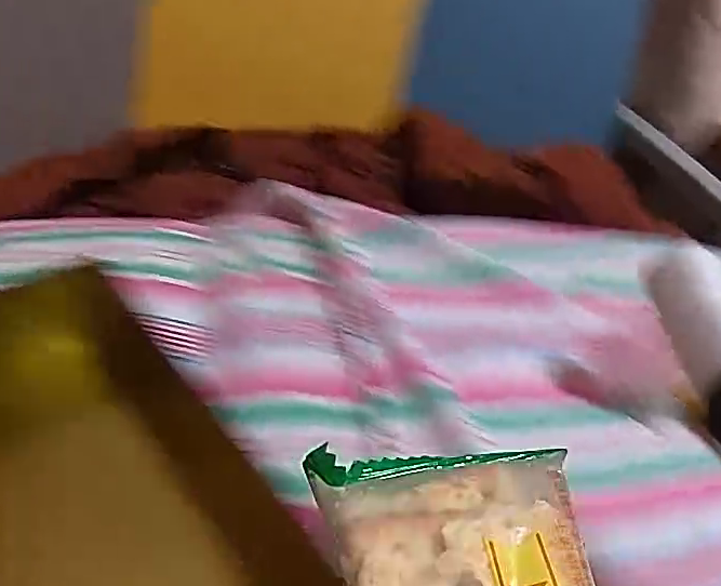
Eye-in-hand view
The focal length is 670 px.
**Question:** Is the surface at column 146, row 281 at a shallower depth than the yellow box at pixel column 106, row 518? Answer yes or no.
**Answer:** no

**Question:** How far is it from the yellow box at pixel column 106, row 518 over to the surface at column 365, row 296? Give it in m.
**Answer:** About 0.195 m, straight-line.

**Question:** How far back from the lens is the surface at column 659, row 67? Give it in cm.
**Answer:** It's 105.7 cm away.

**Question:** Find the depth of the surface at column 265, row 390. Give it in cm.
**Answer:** Close to 32.9 cm.

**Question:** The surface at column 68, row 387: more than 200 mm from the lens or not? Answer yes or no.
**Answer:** yes

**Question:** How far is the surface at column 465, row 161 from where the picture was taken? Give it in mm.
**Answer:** The surface at column 465, row 161 sits about 748 mm away.

